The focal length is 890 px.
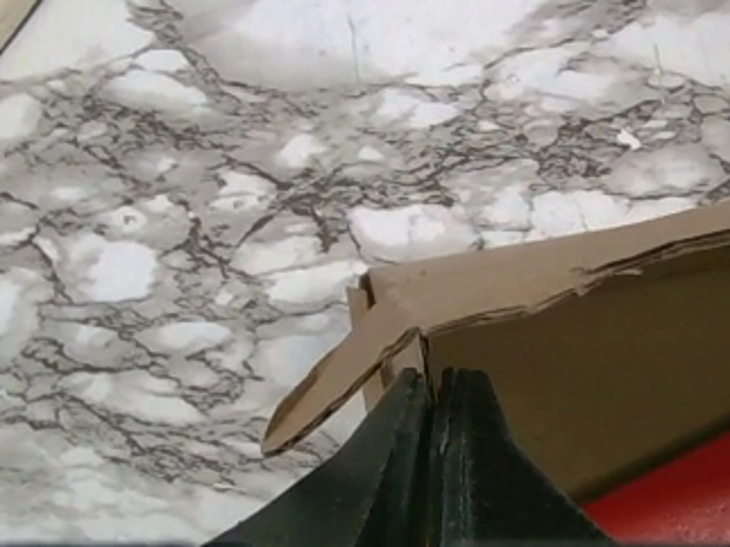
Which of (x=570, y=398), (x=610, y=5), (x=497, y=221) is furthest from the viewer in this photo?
(x=610, y=5)

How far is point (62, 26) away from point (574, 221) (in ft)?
0.63

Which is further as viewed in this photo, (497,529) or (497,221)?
(497,221)

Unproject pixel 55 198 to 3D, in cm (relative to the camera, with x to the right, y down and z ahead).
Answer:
(-9.7, -2.4, 29.7)

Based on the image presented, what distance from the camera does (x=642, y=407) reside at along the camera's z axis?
255 mm

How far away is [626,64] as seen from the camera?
1.028ft

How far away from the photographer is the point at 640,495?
233 mm

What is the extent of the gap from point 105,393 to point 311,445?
0.202ft

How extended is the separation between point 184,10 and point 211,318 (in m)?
0.12

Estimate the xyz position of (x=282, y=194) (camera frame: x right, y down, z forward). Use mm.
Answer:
(-26, -26, 294)

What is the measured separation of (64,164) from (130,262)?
0.04 m

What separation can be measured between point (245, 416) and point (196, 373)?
2.0cm

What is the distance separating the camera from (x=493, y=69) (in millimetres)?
314

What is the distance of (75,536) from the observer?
24.9cm

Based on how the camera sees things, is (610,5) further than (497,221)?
Yes

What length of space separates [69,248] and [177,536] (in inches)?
3.83

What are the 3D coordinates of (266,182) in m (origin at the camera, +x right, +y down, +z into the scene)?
(-0.031, -0.029, 0.296)

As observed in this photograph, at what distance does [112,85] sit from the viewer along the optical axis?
12.43 inches

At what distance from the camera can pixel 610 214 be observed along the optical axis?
0.939 feet

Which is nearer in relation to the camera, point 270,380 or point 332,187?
point 270,380

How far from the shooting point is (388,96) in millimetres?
310

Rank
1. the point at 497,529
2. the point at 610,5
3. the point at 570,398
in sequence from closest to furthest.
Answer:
1. the point at 497,529
2. the point at 570,398
3. the point at 610,5

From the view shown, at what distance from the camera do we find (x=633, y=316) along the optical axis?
0.877 feet
